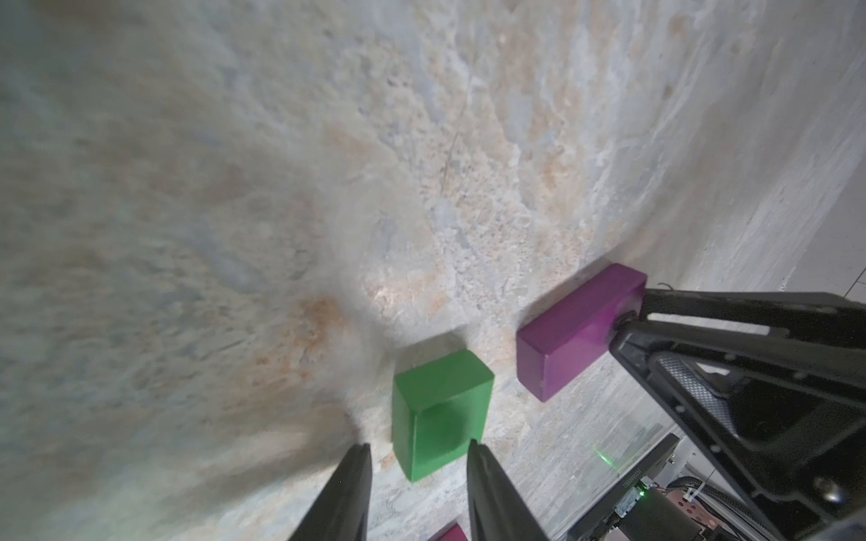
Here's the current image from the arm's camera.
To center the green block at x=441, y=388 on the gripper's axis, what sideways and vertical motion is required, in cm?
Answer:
Translate 0.6 cm right and 2.4 cm up.
